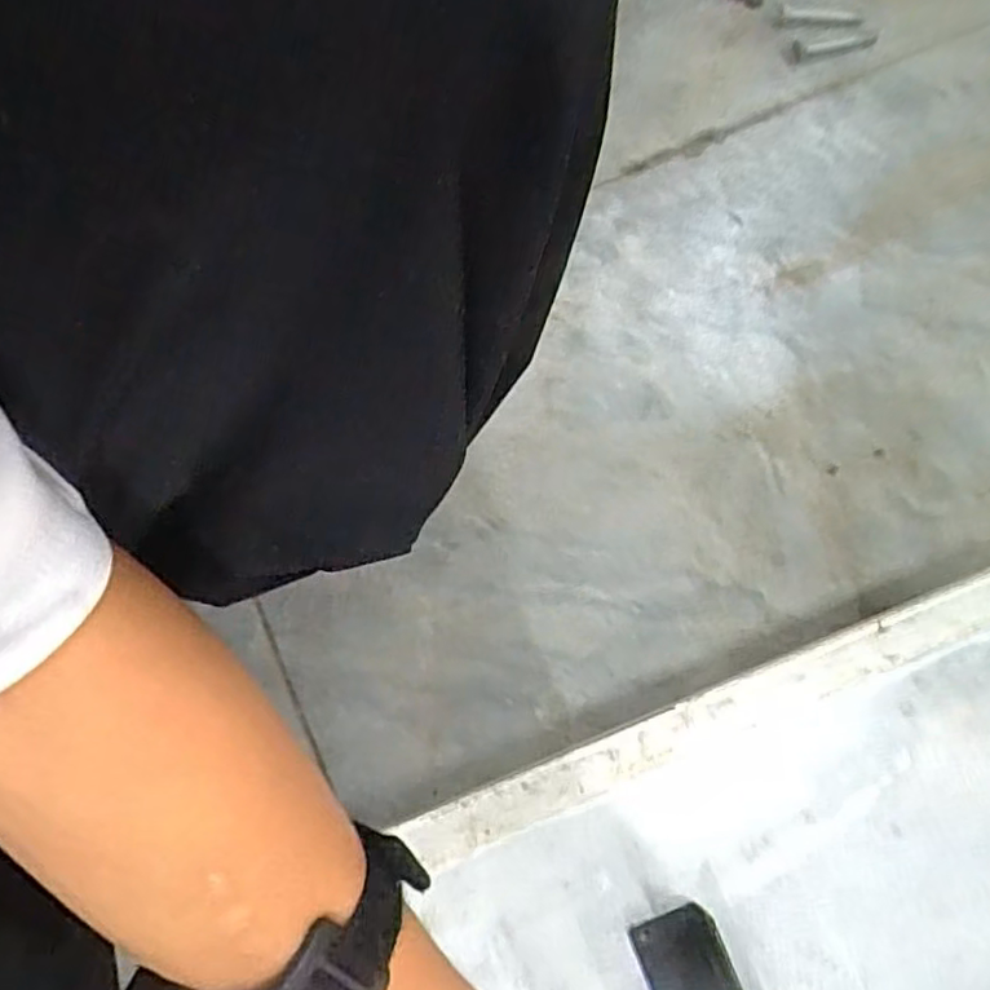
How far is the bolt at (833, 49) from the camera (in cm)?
58.4
